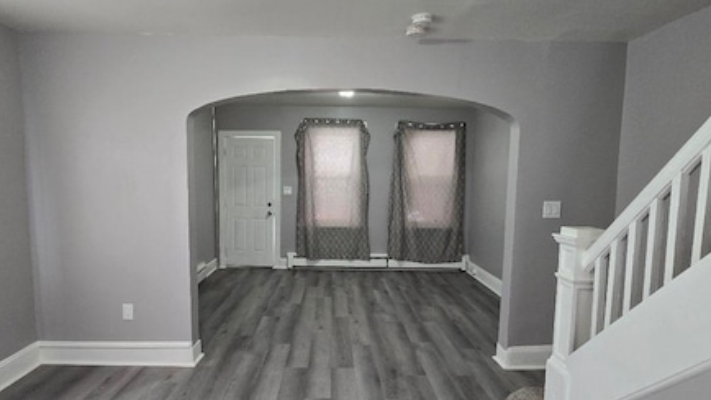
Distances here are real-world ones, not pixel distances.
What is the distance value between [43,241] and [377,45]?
2.80 meters

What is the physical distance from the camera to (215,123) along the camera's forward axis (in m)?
6.50

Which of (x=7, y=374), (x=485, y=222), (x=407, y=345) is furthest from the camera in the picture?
(x=485, y=222)

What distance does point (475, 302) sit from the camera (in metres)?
5.17

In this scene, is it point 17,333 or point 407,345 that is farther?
point 407,345

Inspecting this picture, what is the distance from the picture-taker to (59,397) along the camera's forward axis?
2.76 metres

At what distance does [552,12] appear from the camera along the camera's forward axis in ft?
9.02

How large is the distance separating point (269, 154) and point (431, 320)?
11.3 feet

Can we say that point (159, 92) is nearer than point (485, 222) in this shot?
Yes

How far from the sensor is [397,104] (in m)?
6.13

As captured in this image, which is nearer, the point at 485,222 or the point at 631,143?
the point at 631,143

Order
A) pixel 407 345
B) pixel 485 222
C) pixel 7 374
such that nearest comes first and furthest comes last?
1. pixel 7 374
2. pixel 407 345
3. pixel 485 222

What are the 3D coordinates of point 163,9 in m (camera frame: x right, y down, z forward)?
(-1.13, -1.11, 2.66)

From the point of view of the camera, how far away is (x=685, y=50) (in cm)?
282

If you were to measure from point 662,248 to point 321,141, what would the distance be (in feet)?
15.2

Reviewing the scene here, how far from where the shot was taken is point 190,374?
3153mm

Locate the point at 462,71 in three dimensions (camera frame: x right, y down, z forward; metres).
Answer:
(0.75, -0.90, 3.33)

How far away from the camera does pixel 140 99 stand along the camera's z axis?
3.19 m

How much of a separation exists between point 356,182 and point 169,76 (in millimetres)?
3724

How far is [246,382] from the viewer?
3045mm

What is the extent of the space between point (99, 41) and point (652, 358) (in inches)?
142

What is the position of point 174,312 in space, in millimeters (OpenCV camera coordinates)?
(-1357, 842, 3290)

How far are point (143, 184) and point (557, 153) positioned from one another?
3036 millimetres
